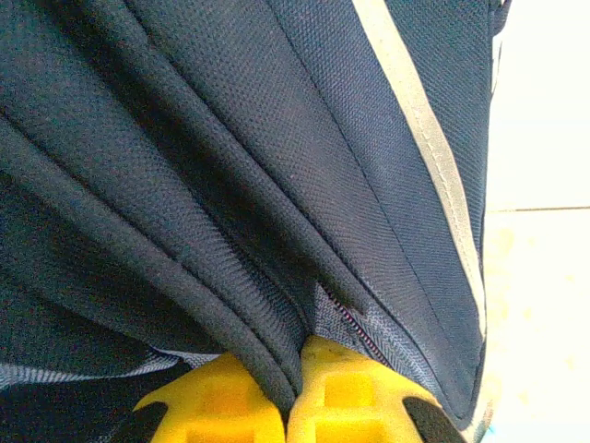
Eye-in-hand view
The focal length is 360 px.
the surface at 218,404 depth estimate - 6 centimetres.
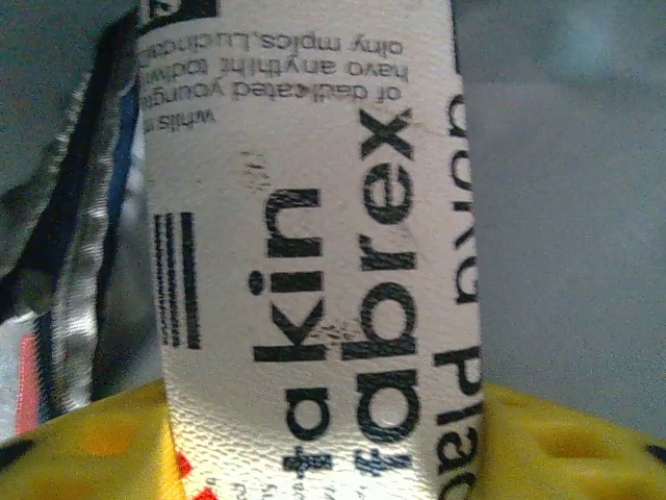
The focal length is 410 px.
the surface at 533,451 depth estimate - 6 centimetres.
